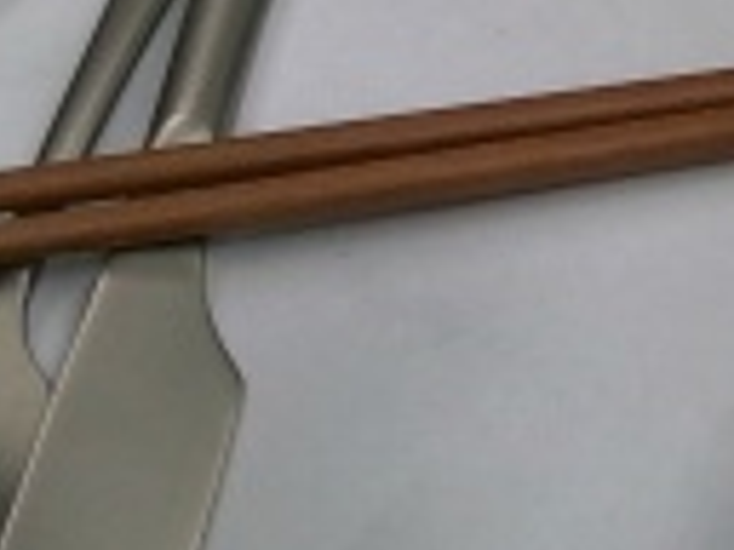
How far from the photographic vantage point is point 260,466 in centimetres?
14.9

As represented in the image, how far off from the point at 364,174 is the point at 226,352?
3.0 centimetres

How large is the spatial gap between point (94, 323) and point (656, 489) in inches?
2.79

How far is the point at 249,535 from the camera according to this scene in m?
0.144

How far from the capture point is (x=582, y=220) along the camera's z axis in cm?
17.3

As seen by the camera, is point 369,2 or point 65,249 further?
point 369,2

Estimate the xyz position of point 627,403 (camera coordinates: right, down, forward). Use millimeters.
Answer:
(33, 16, 156)

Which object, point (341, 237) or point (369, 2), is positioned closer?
point (341, 237)

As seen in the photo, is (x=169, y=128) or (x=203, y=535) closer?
(x=203, y=535)

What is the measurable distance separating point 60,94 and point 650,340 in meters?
0.090

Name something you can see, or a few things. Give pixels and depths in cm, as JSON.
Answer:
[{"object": "knife", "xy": [106, 535], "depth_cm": 14.1}]

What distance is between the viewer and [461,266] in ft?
0.550

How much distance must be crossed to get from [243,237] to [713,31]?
0.284 ft

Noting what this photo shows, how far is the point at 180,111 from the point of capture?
0.174m

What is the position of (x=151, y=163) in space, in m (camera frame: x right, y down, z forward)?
(-0.027, -0.015, 0.162)

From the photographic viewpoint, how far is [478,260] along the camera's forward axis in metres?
0.168

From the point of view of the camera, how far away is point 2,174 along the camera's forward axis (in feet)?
0.524

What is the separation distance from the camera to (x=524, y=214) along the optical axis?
17.3 centimetres
